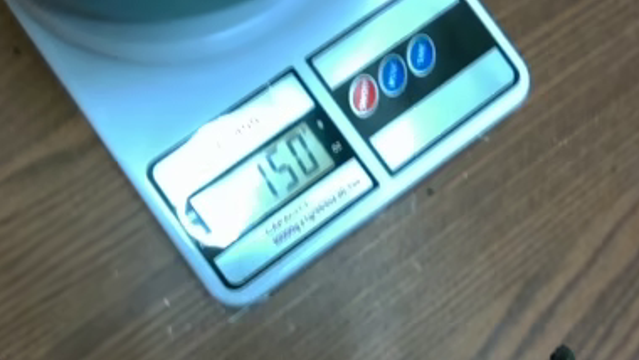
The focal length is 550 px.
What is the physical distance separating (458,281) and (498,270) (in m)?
0.017

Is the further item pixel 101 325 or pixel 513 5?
pixel 513 5

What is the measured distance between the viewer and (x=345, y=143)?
0.681ft

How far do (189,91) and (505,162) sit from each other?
0.130m

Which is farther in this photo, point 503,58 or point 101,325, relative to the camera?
point 503,58

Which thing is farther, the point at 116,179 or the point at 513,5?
the point at 513,5

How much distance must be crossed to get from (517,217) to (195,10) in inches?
5.76

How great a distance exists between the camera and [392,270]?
0.215 metres

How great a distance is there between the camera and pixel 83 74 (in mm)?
201

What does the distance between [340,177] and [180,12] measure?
81 mm

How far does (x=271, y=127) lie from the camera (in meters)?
0.204

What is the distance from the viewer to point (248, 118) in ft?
0.668

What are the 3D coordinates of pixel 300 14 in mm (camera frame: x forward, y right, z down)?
(212, -8, -63)

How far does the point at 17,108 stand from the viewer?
0.217 metres

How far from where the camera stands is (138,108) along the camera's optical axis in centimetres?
20.0

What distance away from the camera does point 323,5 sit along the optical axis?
21.4 cm

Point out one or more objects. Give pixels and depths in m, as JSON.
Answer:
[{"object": "scale", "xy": [416, 120], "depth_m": 0.213}]

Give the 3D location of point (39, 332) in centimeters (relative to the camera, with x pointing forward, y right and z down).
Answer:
(19.7, -10.6, 5.7)
